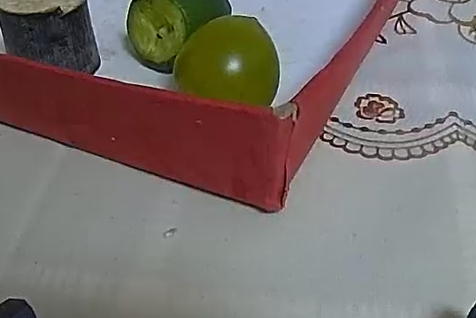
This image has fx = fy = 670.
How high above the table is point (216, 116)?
approximately 3.0 cm

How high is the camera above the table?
approximately 13.1 cm

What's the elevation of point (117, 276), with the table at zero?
approximately 0.0 cm

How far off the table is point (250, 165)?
approximately 1.5 cm

